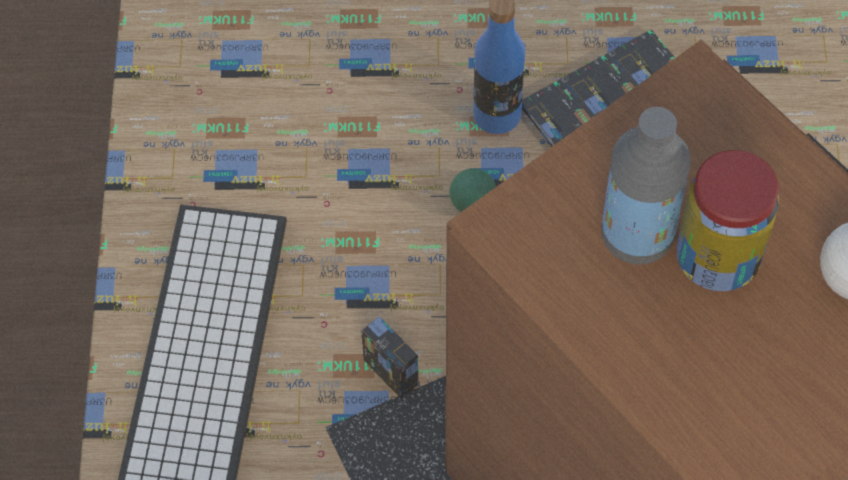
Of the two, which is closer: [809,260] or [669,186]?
[669,186]

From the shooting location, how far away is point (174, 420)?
2.20 m

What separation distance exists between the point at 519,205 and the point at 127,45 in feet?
3.02

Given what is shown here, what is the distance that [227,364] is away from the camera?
2.23 meters

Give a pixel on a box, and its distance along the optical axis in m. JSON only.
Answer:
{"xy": [390, 357], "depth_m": 2.165}

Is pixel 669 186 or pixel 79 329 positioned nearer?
pixel 669 186

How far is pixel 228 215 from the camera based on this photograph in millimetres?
2327

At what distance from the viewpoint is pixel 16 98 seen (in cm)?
353.5

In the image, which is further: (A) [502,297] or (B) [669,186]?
(A) [502,297]

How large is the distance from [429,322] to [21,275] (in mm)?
1292

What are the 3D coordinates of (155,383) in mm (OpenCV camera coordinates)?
(-307, 164, 2221)

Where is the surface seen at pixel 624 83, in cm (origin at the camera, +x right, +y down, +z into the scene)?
(25.0, -19.5, 241.7)

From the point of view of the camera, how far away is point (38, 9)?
3.63 metres

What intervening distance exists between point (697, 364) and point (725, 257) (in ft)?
0.31

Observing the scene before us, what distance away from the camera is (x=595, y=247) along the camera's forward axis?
1.68 meters

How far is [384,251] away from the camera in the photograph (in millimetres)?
2321

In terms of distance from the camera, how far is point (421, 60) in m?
2.45

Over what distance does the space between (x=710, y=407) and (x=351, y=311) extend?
0.75 m

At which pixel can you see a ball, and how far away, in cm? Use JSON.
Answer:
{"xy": [470, 187], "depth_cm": 229.9}
